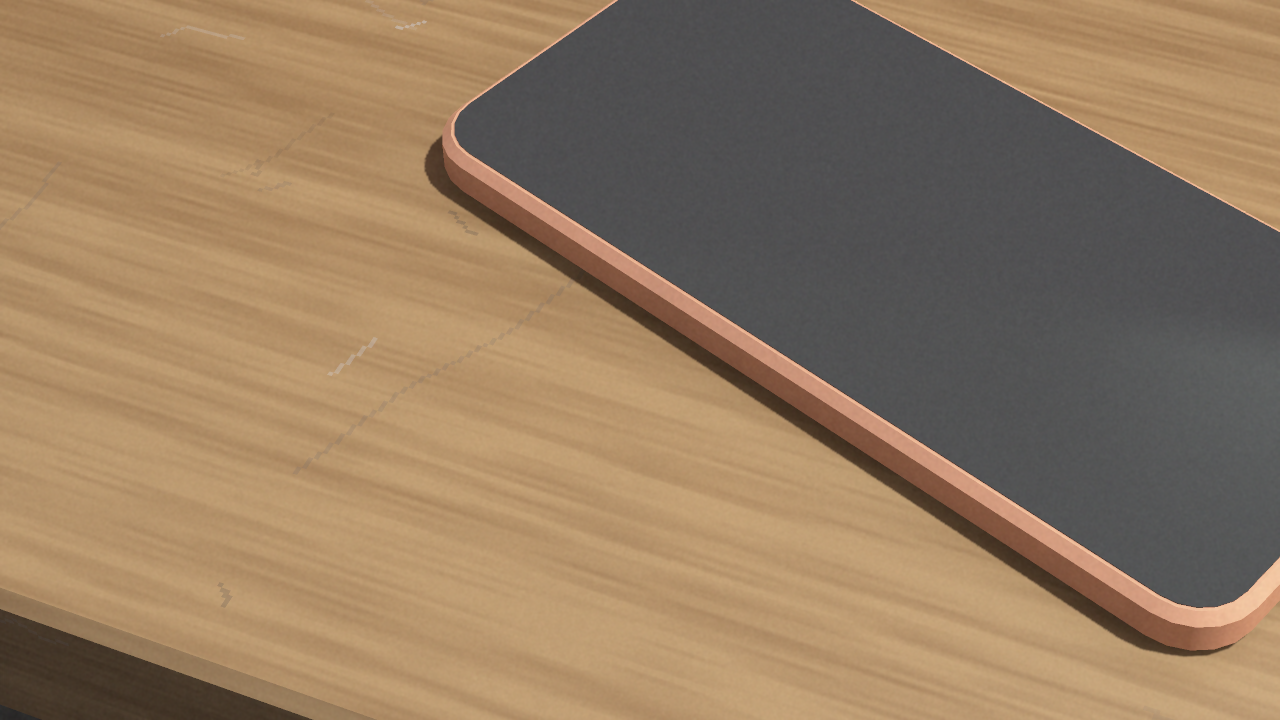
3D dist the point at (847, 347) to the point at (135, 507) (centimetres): 10.3
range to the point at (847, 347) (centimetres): 35.2
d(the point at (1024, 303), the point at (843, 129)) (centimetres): 4.5
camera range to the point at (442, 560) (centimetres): 33.7
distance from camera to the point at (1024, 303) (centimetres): 35.7
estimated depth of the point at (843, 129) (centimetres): 38.3
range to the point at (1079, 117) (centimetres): 39.6
